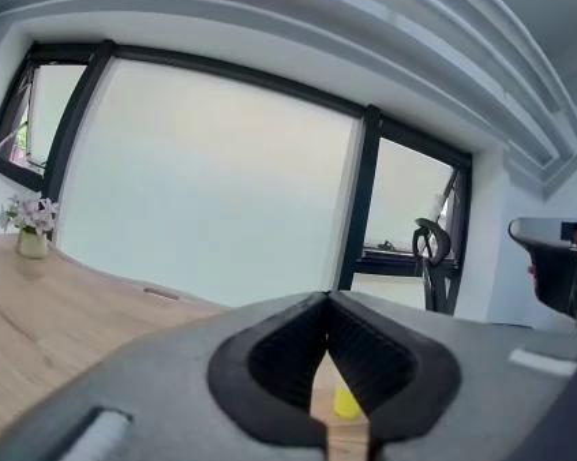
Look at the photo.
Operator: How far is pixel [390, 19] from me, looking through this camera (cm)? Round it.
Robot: ~54 centimetres
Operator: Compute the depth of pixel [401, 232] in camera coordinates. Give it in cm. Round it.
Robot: ~122 centimetres
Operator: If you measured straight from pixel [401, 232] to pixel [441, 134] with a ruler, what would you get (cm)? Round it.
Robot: ~72 centimetres
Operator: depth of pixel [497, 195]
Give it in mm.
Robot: ~898 millimetres
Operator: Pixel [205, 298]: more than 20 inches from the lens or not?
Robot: yes
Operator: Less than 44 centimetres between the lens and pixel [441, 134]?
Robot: no
